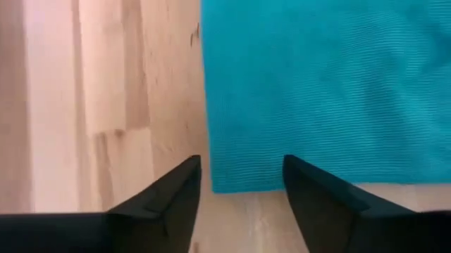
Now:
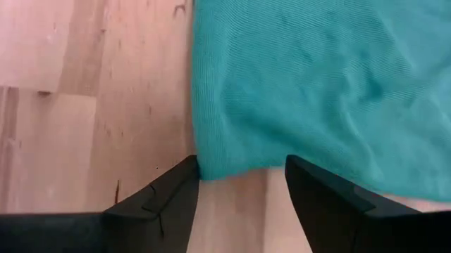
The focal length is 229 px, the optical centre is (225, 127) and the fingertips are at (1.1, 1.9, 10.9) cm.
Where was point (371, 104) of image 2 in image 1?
[443, 68]
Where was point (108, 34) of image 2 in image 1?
[147, 76]
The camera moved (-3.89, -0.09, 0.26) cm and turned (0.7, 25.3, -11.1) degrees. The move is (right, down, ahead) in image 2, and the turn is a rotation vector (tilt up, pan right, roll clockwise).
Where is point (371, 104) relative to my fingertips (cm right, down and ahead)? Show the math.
Match in image 1: (443, 68)
Lens distortion: small
Corrected for the turn = (443, 68) rotated by (-0.7, -25.3, 11.1) degrees = (306, 109)
Shift in x = 306 − 371 = -65 px
Pixels from centre = 306 − 225 = 81 px
Depth = (focal length × move right − pixels from centre × move ahead) / shift = (229 × (-3.89) − 81 × 0.26) / (-65) = (-890.81 − 21.06) / (-65) = -911.87 / (-65) = 14.0 cm
Right of the camera = (x − centre x) × depth / focal length = (371 − 225) × 14.0 / 229 = 8.9 cm
Down from the camera = (y − centre y) × depth / focal length = (104 − 127) × 14.0 / 229 = -1.4 cm
From the fingertips = (right, down, depth) − fingertips = (8.9, -1.4, 14.0) − (1.1, 1.9, 10.9) = (7.8, -3.3, 3.1) cm
Between the fingers? no
